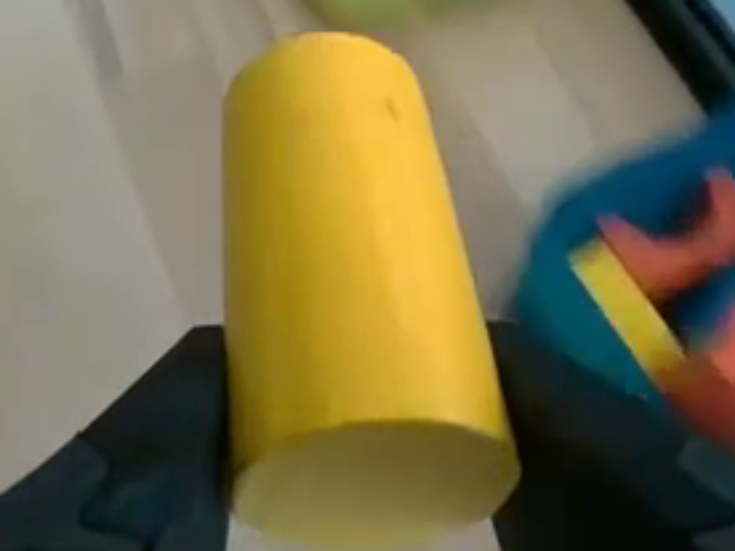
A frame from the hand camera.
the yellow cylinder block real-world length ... 6 centimetres
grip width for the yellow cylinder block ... 3 centimetres
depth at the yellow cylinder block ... 9 centimetres
